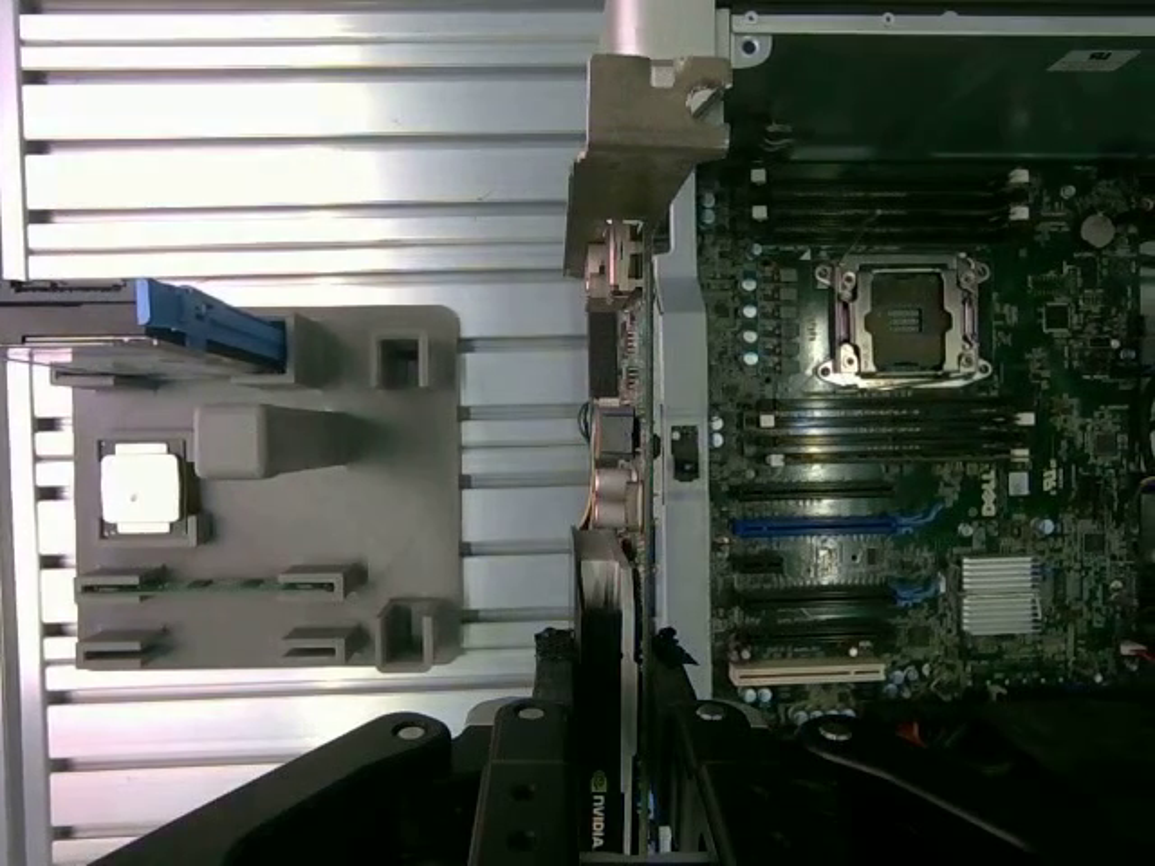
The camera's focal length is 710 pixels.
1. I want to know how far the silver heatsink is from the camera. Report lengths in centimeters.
Approximately 40.5 centimetres
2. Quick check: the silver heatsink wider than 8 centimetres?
No
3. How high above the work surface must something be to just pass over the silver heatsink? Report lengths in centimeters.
Approximately 1.9 centimetres
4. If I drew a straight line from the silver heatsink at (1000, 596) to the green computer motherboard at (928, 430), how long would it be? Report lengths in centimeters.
Approximately 10.4 centimetres
